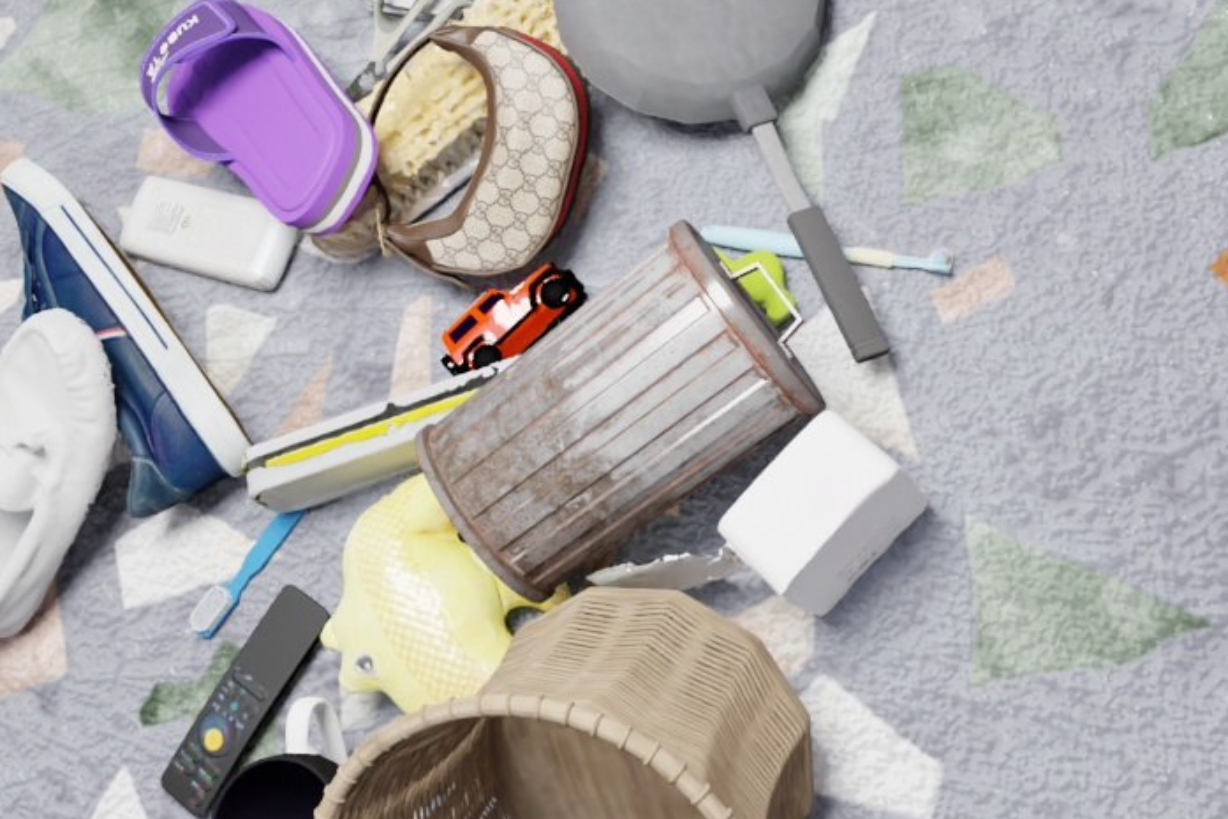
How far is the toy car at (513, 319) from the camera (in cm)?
102.2
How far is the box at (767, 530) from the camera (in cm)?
89.7
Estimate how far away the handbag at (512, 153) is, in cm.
102.7
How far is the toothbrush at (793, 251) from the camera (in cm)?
98.8
